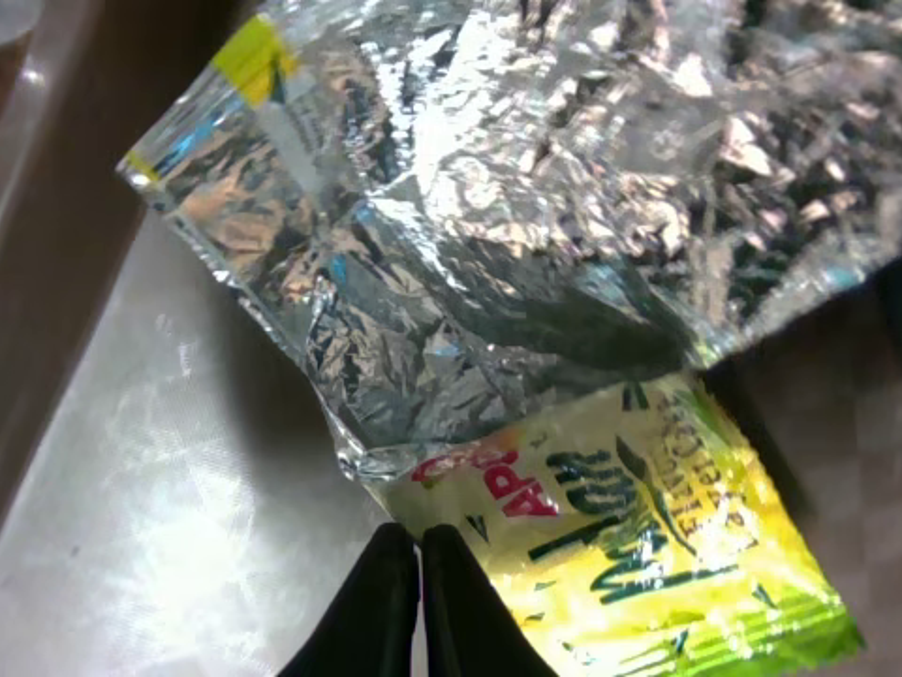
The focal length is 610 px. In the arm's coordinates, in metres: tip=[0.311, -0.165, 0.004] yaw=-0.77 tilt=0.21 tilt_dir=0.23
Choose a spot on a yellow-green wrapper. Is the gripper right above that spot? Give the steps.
Yellow-green wrapper: at (613, 504)
Where the gripper would land: (398, 521)
Gap right in the image ≈ 0.031 m
Gap up in the image ≈ 0.010 m
Image right, in the arm's axes = (cos(yaw), sin(yaw)) = (cos(-0.77), sin(-0.77)) = (0.718, -0.696)
Image up, in the arm's axes = (-sin(yaw), cos(yaw)) = (0.696, 0.718)
Move = gap right × image right + gap up × image up = 0.031 × (0.718, -0.696) + 0.010 × (0.696, 0.718) = (0.029, -0.014) m
Target = tip + move = (0.311, -0.165) + (0.029, -0.014) = (0.340, -0.179) m
Distance to move = √(0.029² + (-0.014)²) = 0.032 m
Lined up (within 0.02 m)? 0.032 ≥ 0.02, so no
